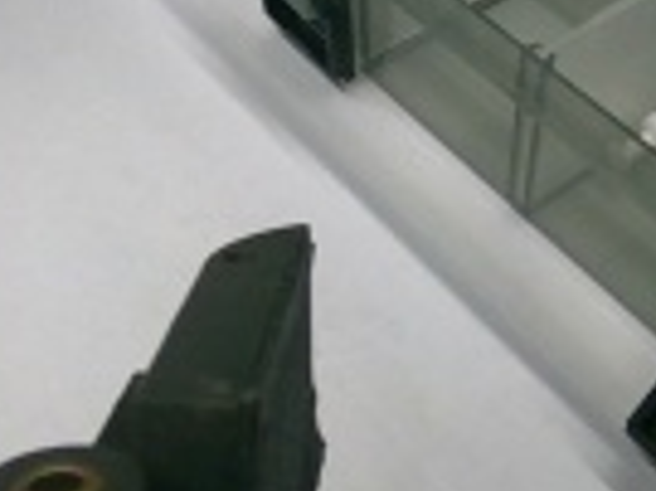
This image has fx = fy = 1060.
Tell me the distance from the viewpoint to point (444, 21).

approx. 179 mm

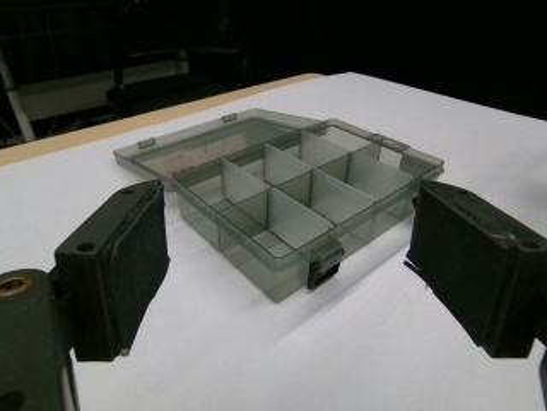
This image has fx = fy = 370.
Tell me the distance from the viewpoint to point (74, 333).

approx. 72 mm

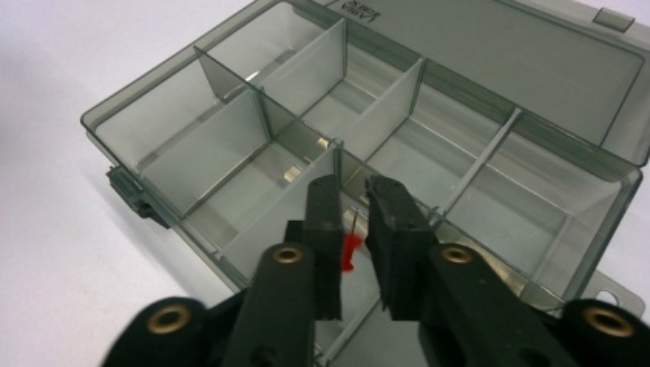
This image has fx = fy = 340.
Tell me the distance from the viewpoint to point (331, 74).

approx. 195 mm

